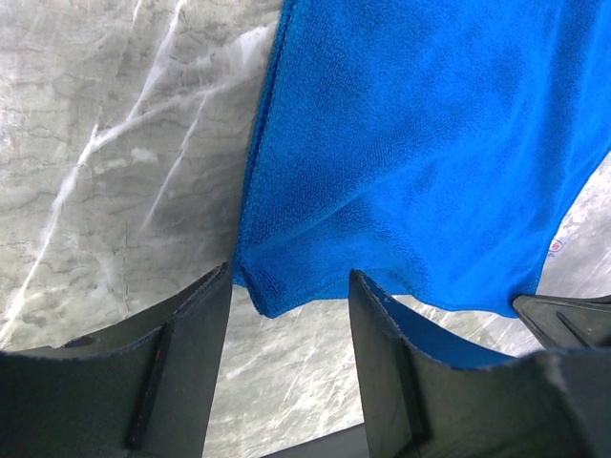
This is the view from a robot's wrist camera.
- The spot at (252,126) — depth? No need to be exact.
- Measured from the camera, the spot at (252,126) is 153 millimeters away.
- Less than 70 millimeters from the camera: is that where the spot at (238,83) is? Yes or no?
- no
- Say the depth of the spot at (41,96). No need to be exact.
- The spot at (41,96) appears at a camera distance of 115 millimeters.
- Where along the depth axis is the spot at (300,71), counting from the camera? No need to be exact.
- The estimated depth of the spot at (300,71) from the camera is 146 millimeters.
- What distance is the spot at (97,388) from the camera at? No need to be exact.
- In this image, the depth of the spot at (97,388) is roughly 55 millimeters.
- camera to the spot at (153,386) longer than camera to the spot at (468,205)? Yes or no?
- no
